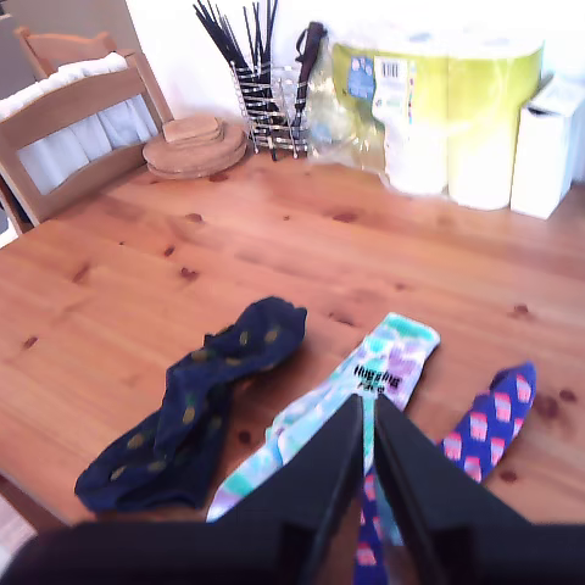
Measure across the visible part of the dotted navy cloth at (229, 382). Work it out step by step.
Physical span ~ 25.6 cm
Edges: (125, 509), (293, 305)
Span in pixels = sqrt((293 - 125)**2 + (509 - 305)**2) = 264 px
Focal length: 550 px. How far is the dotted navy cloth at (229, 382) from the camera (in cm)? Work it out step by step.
Distance from the camera = focal length * physical span / span in pixels = 550 * 25.6 / 264 = 53.3 cm
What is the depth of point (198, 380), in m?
0.51
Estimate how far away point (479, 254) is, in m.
0.72
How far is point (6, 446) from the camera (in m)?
0.56
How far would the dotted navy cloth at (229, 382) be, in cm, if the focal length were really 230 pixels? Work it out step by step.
Distance from the camera = focal length * physical span / span in pixels = 230 * 25.6 / 264 = 22.3 cm
